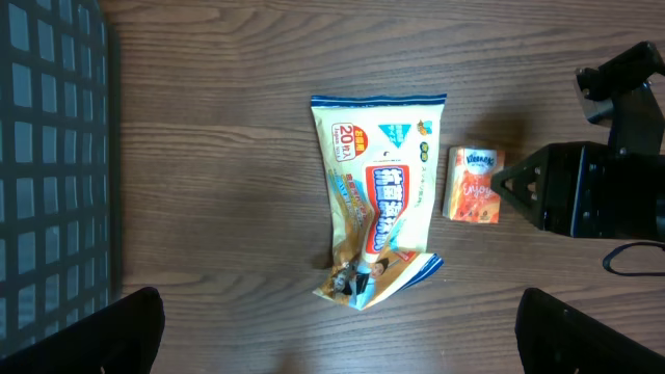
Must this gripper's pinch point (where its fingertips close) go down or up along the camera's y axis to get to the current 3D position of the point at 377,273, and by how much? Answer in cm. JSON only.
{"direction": "down", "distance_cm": 5.0}

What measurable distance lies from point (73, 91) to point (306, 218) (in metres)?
0.231

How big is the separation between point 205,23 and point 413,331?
0.402 metres

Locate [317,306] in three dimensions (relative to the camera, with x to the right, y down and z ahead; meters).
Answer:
(-0.018, 0.131, 0.370)

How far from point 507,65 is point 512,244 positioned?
195mm

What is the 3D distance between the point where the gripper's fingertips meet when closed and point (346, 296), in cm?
24.0

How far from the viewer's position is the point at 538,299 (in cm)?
8.3

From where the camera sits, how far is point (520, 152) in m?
0.367

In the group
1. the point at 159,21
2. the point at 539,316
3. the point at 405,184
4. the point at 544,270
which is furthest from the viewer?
the point at 544,270

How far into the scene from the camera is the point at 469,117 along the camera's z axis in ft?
1.193

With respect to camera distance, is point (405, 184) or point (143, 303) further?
point (405, 184)

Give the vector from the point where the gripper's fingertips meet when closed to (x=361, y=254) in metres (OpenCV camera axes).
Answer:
(0.028, 0.030, 0.231)

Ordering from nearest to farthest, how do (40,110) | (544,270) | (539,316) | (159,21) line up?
(539,316) < (40,110) < (159,21) < (544,270)

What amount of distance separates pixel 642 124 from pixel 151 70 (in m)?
0.431

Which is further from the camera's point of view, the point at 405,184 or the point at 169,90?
the point at 169,90

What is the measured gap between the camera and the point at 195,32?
0.352 m

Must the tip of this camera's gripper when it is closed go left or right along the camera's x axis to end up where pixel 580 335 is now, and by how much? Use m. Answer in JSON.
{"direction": "right", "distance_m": 0.051}

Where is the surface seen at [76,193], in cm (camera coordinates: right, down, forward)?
(-20.8, 0.5, 27.1)

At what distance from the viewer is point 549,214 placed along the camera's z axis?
0.816 feet

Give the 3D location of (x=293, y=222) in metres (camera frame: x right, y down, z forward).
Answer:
(-0.043, 0.038, 0.365)

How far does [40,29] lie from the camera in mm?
232

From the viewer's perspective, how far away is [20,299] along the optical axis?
0.706 feet

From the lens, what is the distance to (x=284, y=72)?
0.357 m

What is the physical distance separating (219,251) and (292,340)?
0.126 meters

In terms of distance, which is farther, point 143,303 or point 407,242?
point 407,242

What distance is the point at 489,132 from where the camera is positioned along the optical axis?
365mm
